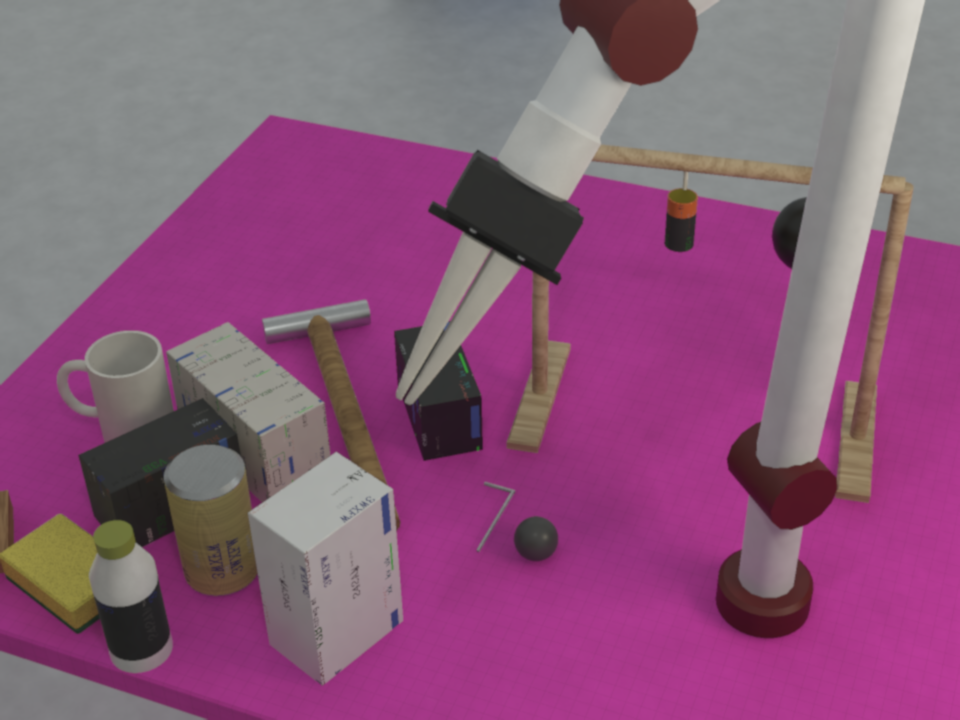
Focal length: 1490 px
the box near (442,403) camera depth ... 1.37 meters
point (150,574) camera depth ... 1.17 meters
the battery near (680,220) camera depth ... 1.27 meters
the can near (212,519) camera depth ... 1.22 meters
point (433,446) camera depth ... 1.40 meters
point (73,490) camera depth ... 1.38 meters
